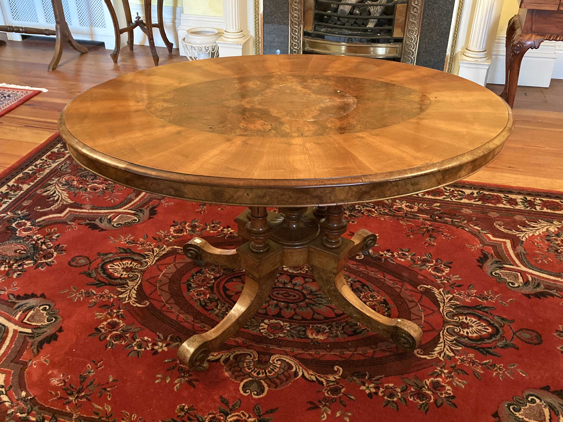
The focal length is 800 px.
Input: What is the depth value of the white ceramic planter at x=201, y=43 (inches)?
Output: Approximately 175.9 in
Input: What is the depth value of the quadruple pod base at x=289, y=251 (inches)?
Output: Approximately 92.1 in
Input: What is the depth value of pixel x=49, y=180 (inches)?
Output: Approximately 126.6 in
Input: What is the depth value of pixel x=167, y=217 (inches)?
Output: Approximately 116.4 in
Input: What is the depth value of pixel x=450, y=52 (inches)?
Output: Approximately 161.2 in
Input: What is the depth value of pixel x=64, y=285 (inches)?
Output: Approximately 100.5 in
